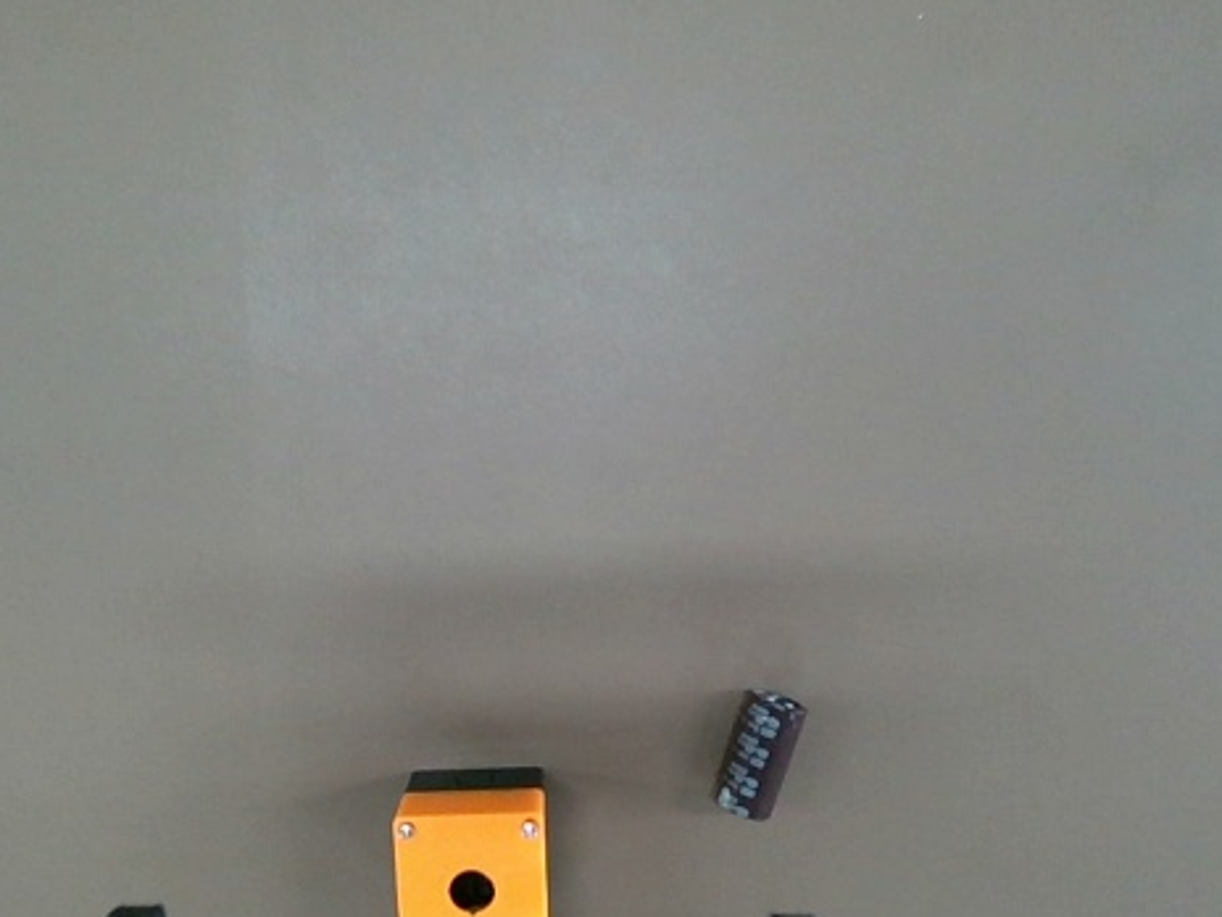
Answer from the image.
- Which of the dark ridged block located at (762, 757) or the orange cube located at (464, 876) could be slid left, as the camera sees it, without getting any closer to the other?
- the orange cube
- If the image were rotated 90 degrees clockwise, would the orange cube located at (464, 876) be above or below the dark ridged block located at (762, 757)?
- above
